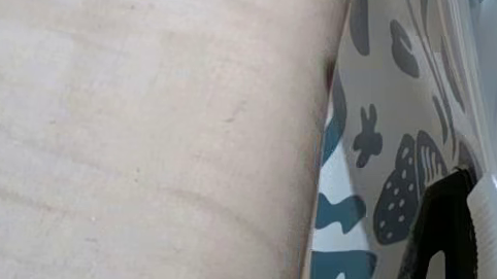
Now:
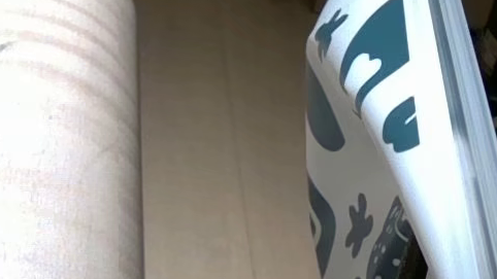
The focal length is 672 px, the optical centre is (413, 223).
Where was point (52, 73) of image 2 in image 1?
out of view
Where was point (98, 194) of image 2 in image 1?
[311, 42]
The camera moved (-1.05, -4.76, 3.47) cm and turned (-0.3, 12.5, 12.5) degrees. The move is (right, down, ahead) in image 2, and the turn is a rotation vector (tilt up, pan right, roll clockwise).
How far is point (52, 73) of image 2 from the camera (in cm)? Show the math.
Match in image 1: out of view, so can't triangulate
Depth ~ 22.9 cm
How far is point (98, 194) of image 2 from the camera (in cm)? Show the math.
Match in image 1: (311, 42)
Lens distortion: small
Without the rotation = (311, 42) rotated by (0.3, -12.5, -12.5) degrees = (113, 71)
Shift in y = 71 - 194 = -123 px
Pixels from centre = 71 - 223 = -152 px
Depth = (focal length * move down - pixels from centre * move ahead) / shift = (672 * (-4.76) - (-152) * 3.47) / (-123) = (-3198.72 - (-527.44)) / (-123) = -2671.28 / (-123) = 21.7 cm
